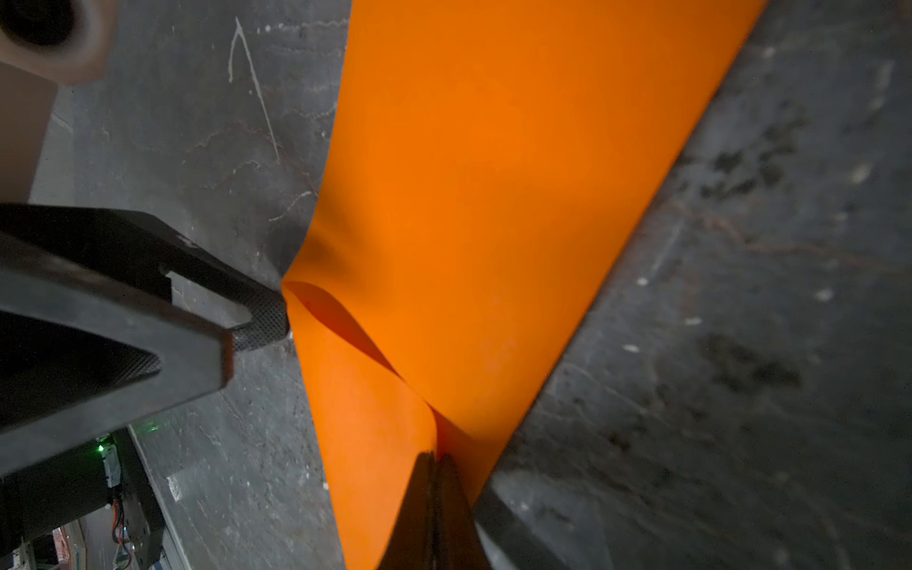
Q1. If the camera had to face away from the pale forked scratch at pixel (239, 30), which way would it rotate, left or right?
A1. right

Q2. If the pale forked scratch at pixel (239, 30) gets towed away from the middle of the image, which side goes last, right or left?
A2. right

